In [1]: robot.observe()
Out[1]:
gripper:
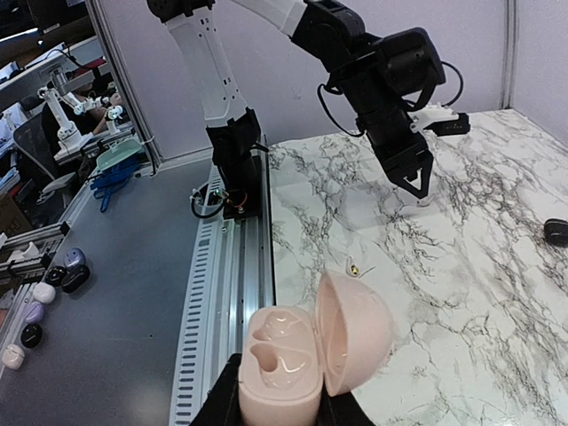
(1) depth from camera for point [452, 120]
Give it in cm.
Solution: about 34.5 cm
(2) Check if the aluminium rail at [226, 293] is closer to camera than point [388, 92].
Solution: nope
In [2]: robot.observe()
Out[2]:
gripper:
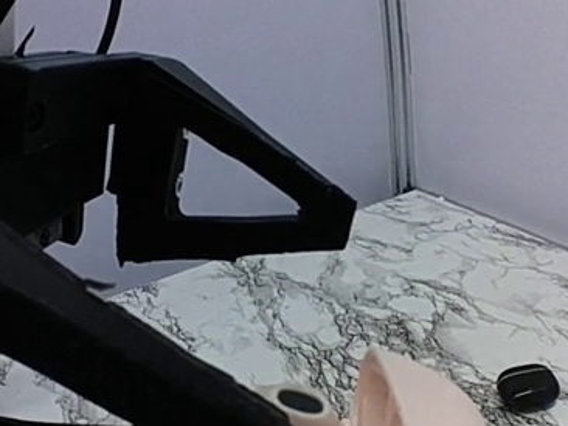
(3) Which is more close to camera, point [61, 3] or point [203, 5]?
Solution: point [61, 3]
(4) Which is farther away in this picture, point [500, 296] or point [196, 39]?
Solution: point [196, 39]
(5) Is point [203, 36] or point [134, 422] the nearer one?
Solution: point [134, 422]
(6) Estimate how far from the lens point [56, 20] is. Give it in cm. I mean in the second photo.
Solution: about 60.9 cm
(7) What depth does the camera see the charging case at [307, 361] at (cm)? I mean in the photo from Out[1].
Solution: about 7.0 cm
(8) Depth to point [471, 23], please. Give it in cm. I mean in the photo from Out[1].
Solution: about 58.1 cm
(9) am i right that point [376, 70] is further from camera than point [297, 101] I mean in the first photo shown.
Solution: nope
